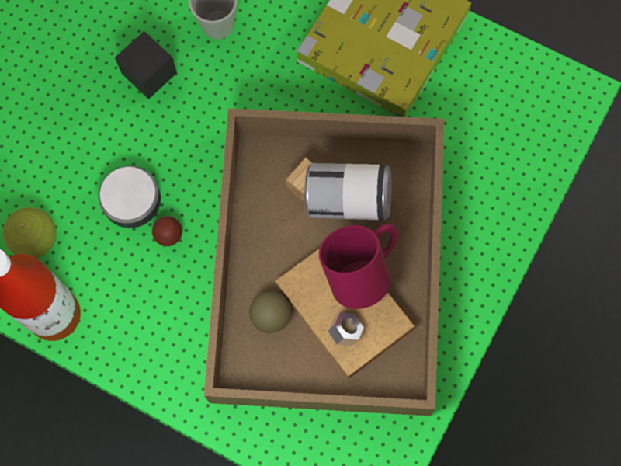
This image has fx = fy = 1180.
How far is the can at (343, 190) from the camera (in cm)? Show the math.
Physical size ≈ 11.4 cm
Endpoints: (304, 190), (390, 192)
Size in pixels = √((390 − 304)² + (192 − 190)²) = 86 px
Distance = focal length × physical size ÷ size in pixels = 1180 × 11.4 ÷ 86 = 156.4 cm
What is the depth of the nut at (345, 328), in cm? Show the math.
Physical size ≈ 4.3 cm
Endpoints: (336, 315), (354, 342)
Size in pixels = √((354 − 336)² + (342 − 315)²) = 32 px
Distance = focal length × physical size ÷ size in pixels = 1180 × 4.3 ÷ 32 = 158.6 cm
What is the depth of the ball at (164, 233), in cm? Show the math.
Physical size ≈ 4.2 cm
Endpoints: (156, 242), (178, 220)
Size in pixels = √((178 − 156)² + (242 − 220)²) = 31 px
Distance = focal length × physical size ÷ size in pixels = 1180 × 4.2 ÷ 31 = 159.9 cm
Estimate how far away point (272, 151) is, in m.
1.70
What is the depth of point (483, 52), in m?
1.74
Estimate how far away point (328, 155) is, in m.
1.70
